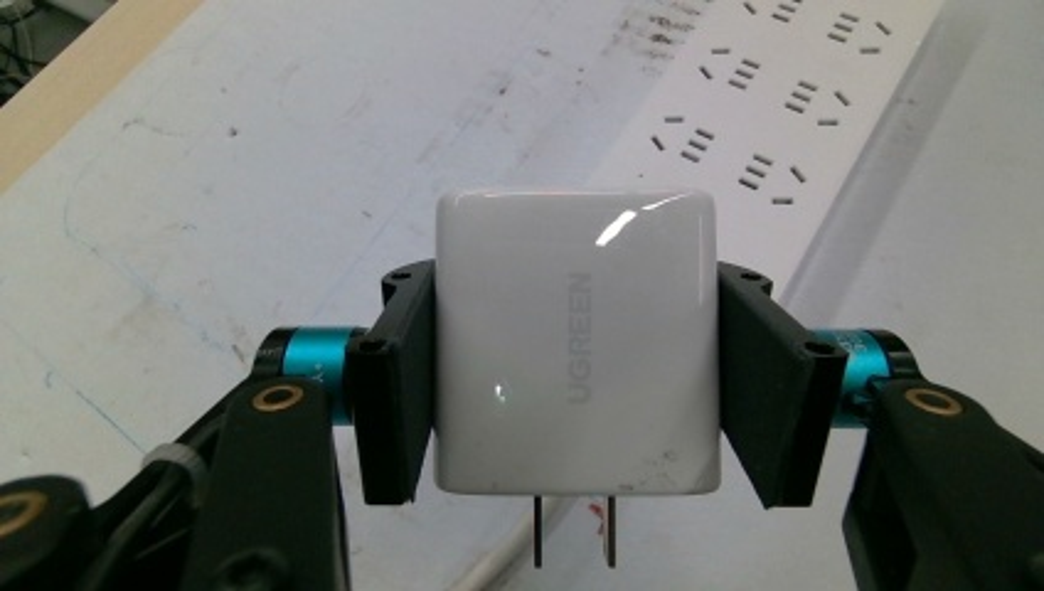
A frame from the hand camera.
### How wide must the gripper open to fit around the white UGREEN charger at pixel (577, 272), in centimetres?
4.0 centimetres

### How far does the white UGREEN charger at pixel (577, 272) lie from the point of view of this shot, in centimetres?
7.7 centimetres

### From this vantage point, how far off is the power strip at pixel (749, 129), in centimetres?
21.8 centimetres

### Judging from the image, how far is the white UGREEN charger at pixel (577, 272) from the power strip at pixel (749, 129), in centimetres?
17.8 centimetres

